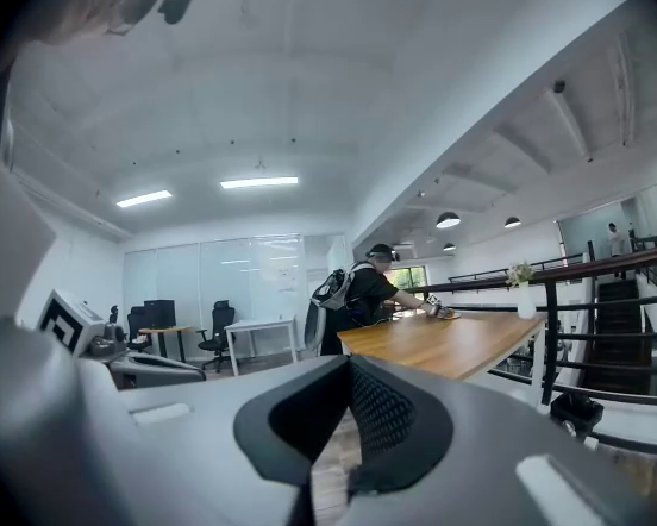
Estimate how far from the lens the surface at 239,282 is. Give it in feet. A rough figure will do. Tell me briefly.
12 feet or so.
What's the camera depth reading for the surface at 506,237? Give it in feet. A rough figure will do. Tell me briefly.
Roughly 15 feet from the viewpoint.
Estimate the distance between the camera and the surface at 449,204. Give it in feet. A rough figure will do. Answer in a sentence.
It's about 17 feet away.
